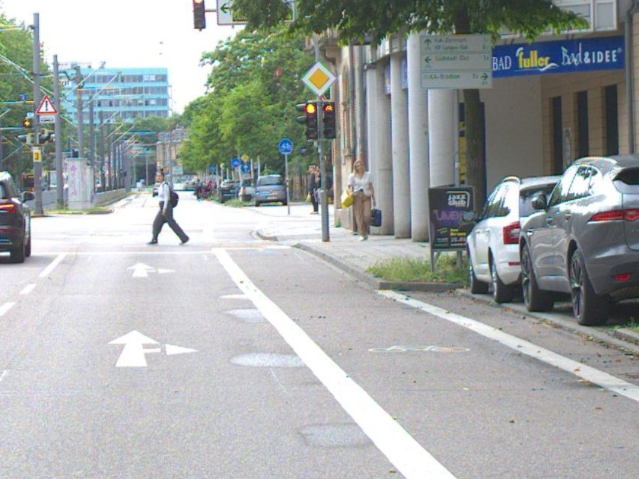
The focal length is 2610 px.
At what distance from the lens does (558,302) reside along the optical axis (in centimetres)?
2852

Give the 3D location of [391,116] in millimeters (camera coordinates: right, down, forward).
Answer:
(1636, -2794, 59758)

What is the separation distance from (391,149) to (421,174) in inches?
167

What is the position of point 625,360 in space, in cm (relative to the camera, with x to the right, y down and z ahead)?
(249, 98, 2140)

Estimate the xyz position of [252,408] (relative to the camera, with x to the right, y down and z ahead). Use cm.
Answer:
(-45, 111, 1718)

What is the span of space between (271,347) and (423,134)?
1284 inches

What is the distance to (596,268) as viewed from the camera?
26.3m

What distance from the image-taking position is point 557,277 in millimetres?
28527

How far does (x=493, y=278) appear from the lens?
111 ft

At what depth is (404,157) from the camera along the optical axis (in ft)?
195

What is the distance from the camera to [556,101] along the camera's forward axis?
59.7 metres

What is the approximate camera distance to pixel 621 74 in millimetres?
51919

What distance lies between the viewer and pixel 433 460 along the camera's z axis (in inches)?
553

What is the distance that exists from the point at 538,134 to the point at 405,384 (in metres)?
40.9

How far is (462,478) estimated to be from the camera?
1313cm

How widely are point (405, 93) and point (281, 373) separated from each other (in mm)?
39627
